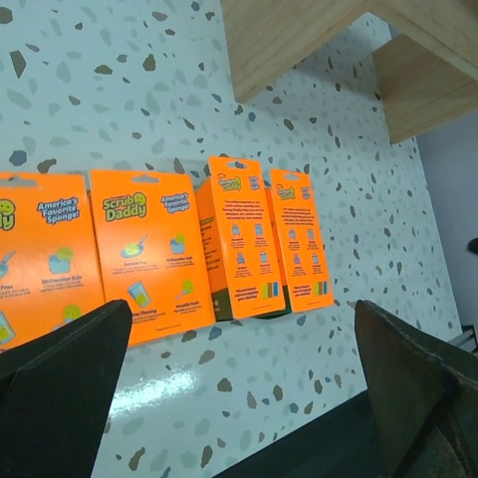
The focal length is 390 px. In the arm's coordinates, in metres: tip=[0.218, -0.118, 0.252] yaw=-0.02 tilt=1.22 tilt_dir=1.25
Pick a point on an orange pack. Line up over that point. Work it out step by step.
Orange pack: pixel (146, 218)
Where the gripper would land: (71, 330)
Gap right in the image ≈ 0.042 m
Gap up in the image ≈ 0.099 m
Image right, in the arm's axes = (cos(yaw), sin(yaw)) = (cos(-0.02), sin(-0.02)) = (1.000, -0.020)
Image up, in the arm's axes = (-sin(yaw), cos(yaw)) = (0.020, 1.000)
Move = gap right * image right + gap up * image up = 0.042 * (1.000, -0.020) + 0.099 * (0.020, 1.000) = (0.044, 0.098) m
Goal = tip + move = (0.218, -0.118) + (0.044, 0.098) = (0.262, -0.020) m
Distance to move = sqrt(0.044^2 + 0.098^2) = 0.107 m
Already lined up (within 0.02 m)? 0.107 >= 0.02, so no
